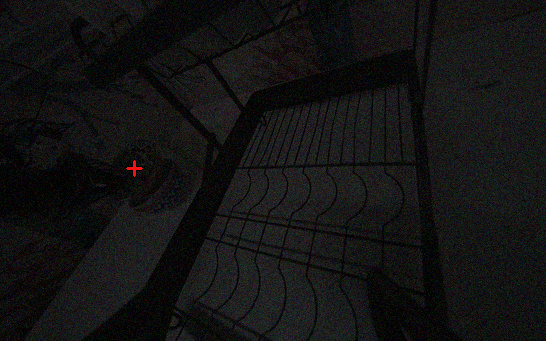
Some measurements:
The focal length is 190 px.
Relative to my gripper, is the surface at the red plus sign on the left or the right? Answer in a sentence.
The answer is left.
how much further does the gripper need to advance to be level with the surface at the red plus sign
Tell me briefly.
About 291 mm.
